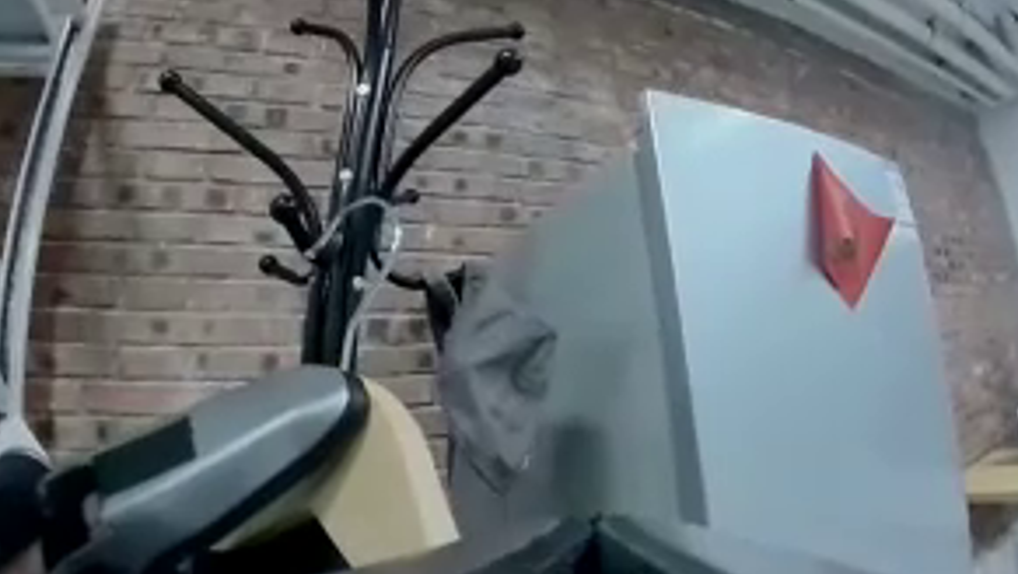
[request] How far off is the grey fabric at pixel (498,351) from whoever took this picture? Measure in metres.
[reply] 0.466m.
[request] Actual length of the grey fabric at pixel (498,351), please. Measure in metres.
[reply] 0.154m.
